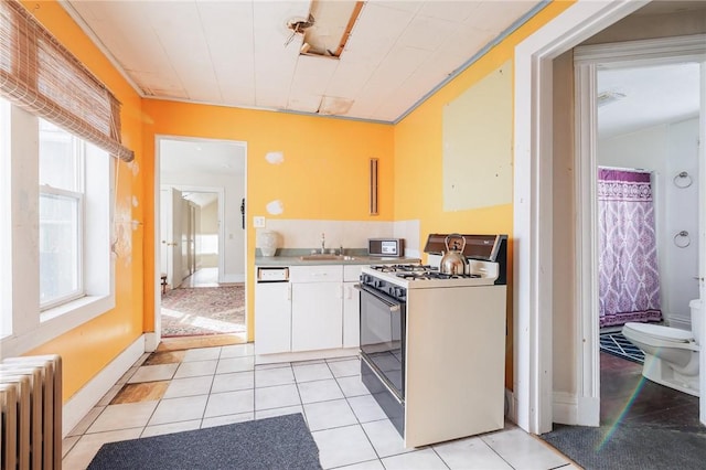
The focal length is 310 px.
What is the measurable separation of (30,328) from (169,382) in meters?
1.14

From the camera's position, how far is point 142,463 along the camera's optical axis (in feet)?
4.95

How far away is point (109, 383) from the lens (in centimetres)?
225

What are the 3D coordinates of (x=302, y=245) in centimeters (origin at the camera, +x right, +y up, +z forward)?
(-53, -11, 333)

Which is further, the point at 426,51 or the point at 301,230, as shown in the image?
the point at 301,230

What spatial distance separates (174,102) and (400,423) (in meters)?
3.30

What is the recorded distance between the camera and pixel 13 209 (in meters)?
1.37

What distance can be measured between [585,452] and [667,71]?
2887 mm

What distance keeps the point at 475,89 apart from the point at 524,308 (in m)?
1.53

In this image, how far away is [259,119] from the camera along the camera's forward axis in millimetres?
3201

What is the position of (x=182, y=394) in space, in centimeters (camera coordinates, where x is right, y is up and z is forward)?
(-119, -111, 219)

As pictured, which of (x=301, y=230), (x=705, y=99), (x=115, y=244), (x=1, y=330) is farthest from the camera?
(x=301, y=230)

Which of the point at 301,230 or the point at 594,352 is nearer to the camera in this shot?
the point at 594,352

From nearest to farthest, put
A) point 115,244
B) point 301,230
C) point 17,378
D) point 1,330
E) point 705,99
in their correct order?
1. point 17,378
2. point 1,330
3. point 705,99
4. point 115,244
5. point 301,230

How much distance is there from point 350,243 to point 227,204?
15.1ft

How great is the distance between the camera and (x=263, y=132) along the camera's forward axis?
3.21 metres

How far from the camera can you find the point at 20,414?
1.07 metres

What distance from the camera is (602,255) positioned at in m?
3.65

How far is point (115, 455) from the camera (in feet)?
5.14

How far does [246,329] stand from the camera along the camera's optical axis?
3.19 meters

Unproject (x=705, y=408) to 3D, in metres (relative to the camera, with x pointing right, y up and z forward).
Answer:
(2.02, -0.99, 1.79)

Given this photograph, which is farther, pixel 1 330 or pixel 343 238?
pixel 343 238

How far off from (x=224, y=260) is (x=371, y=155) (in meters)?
4.86
